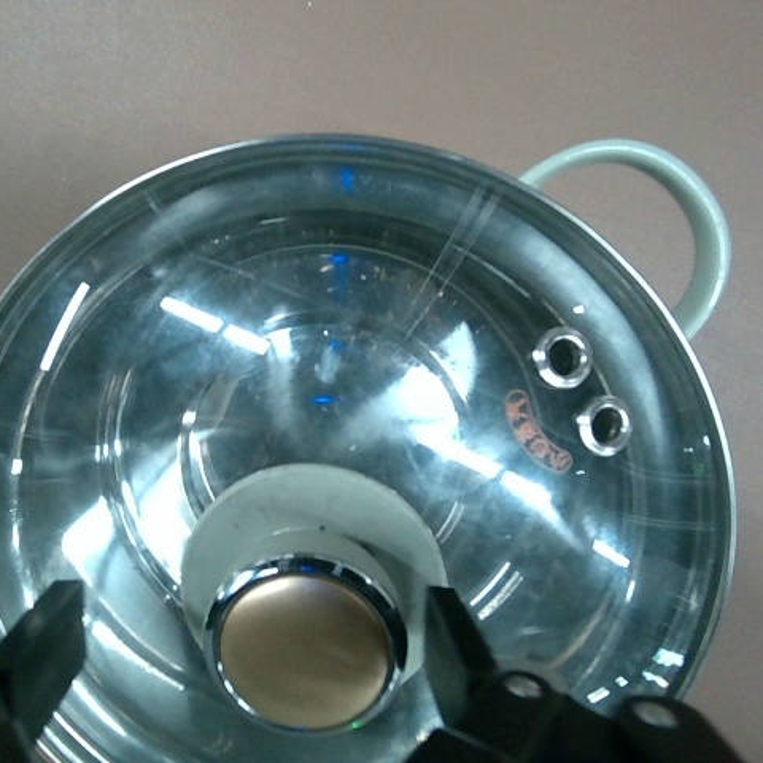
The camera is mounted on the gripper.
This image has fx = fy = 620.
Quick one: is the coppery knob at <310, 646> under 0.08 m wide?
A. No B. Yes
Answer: B
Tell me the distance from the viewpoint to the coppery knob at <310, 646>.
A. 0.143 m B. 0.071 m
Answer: A
